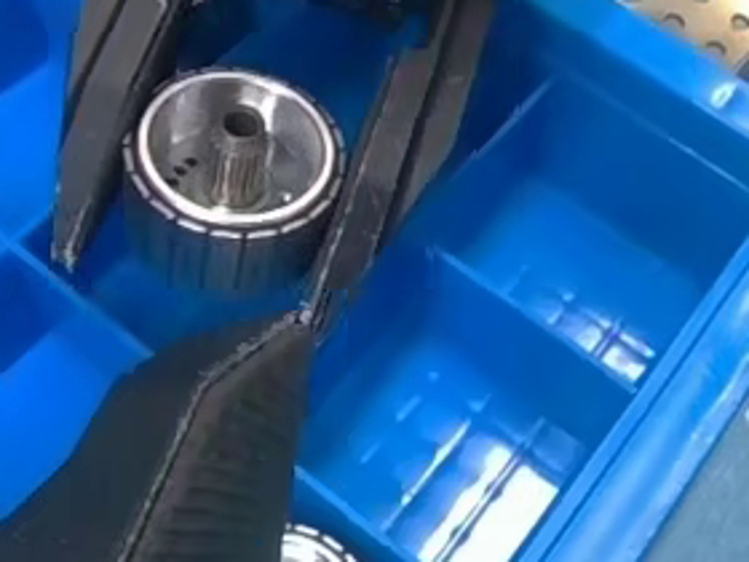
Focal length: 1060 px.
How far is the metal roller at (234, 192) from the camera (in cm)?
18.1
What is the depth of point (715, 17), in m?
0.304
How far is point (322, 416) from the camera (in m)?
0.217
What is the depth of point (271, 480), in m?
0.089
